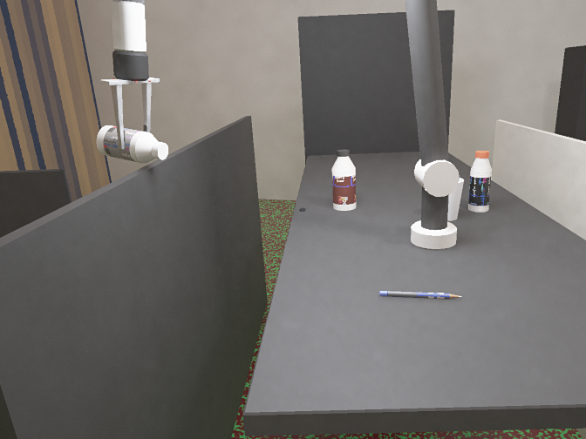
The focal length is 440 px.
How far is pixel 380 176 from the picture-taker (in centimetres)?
143.1

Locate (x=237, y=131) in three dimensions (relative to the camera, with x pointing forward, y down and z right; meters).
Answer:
(1.582, -0.310, -0.194)

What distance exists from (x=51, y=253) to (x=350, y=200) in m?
0.702

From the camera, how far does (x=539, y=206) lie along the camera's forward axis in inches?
56.43

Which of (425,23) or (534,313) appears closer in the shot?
(534,313)

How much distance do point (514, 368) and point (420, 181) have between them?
0.400 m

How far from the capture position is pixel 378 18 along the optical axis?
1.691m

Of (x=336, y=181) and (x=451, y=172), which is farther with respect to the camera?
(x=336, y=181)

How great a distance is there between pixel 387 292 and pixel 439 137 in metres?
0.301

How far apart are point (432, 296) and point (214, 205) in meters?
0.746

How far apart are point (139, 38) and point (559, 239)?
2.751 ft

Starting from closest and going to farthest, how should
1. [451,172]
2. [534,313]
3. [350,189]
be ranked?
1. [534,313]
2. [451,172]
3. [350,189]

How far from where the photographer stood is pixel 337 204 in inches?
43.06

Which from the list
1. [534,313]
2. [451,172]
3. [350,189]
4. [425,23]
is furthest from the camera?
[350,189]

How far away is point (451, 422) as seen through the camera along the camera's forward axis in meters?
0.436

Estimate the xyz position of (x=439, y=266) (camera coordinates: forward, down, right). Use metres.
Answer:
(0.749, 0.081, 0.254)

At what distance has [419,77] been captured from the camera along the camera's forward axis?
2.438 ft

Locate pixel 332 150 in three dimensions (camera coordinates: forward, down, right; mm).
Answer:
(1863, -293, 169)

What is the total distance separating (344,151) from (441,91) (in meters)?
0.347

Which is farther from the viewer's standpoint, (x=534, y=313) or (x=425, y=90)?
(x=425, y=90)

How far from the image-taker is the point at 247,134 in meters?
1.762

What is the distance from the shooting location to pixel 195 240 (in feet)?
3.490

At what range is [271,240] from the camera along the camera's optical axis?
2.922m
